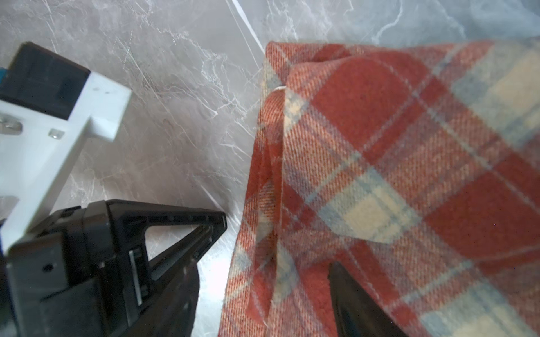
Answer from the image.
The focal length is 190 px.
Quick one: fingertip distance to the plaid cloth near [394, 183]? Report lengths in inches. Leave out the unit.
3.5

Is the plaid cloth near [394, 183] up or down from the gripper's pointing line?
up

